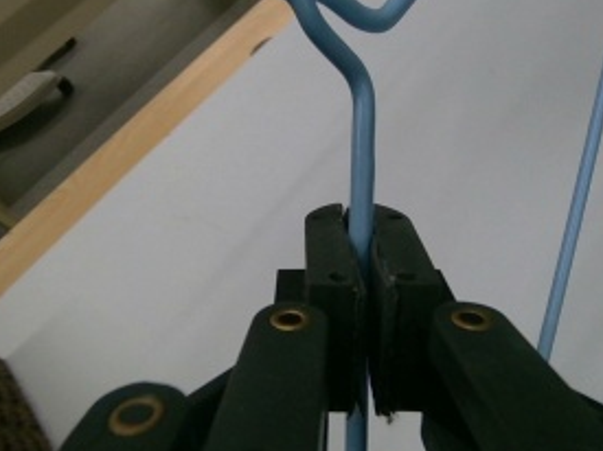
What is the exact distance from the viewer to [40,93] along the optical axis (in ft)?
5.37

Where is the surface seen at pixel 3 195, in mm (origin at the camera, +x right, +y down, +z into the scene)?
(-950, -94, 1513)

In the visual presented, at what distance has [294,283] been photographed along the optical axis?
3.53 inches

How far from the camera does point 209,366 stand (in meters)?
0.31

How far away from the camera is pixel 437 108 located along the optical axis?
35.5cm

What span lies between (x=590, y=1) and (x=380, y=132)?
0.632ft

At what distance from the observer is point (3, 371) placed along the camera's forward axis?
0.34 metres

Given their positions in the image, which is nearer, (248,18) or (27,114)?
(248,18)

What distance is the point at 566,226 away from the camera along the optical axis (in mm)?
267

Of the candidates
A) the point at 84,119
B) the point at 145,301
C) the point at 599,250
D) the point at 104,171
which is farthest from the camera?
the point at 84,119

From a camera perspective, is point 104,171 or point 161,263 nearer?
point 161,263

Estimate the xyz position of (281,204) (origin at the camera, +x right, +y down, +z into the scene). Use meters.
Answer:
(-0.015, -0.016, 0.358)

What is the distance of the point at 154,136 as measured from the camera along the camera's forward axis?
484 mm

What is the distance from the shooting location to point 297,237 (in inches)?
13.27

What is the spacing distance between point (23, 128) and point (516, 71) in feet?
5.88

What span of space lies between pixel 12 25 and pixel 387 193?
125.0 centimetres

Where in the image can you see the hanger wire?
(362, 119)

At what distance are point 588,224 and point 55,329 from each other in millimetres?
376
